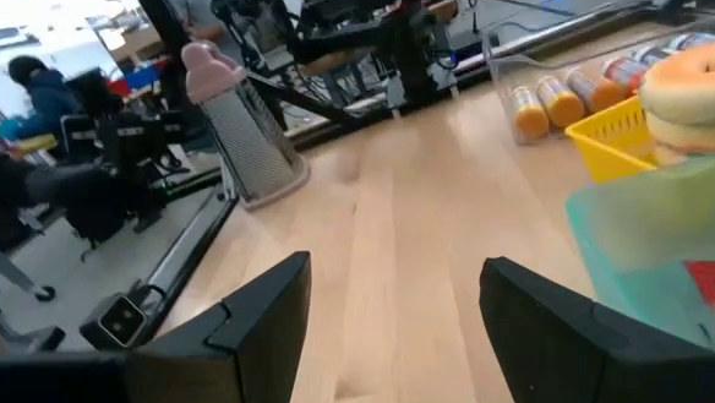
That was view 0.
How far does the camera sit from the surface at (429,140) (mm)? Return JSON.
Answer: {"answer_mm": 569}
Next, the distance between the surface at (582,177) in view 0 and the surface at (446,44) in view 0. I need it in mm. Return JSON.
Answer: {"answer_mm": 442}
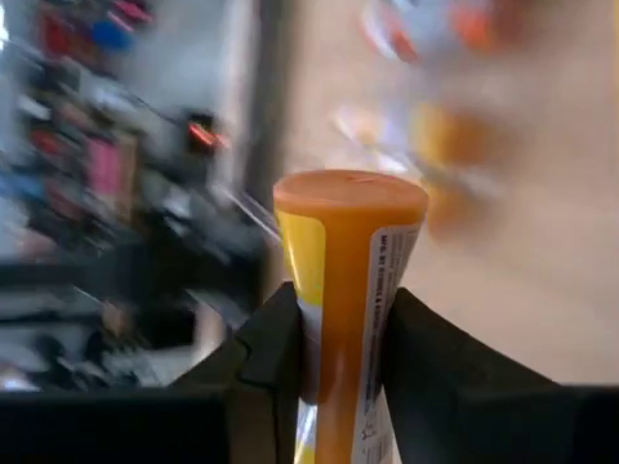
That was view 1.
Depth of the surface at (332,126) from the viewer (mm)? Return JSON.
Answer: {"answer_mm": 334}
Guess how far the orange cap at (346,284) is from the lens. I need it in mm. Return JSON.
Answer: {"answer_mm": 84}
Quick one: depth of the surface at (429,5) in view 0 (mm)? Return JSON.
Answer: {"answer_mm": 644}
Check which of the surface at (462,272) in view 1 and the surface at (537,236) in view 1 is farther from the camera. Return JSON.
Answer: {"answer": "surface at (462,272) in view 1"}
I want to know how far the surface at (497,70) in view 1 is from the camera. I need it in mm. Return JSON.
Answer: {"answer_mm": 212}
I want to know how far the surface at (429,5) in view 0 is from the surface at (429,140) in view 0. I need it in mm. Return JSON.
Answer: {"answer_mm": 244}
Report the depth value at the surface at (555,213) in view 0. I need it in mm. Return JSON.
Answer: {"answer_mm": 328}
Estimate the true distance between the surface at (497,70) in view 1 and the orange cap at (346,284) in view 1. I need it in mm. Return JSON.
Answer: {"answer_mm": 181}
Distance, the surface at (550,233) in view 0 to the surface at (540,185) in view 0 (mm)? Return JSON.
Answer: {"answer_mm": 74}
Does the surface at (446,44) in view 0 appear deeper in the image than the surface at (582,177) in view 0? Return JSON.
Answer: {"answer": true}
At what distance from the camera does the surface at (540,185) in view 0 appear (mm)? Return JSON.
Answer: {"answer_mm": 371}
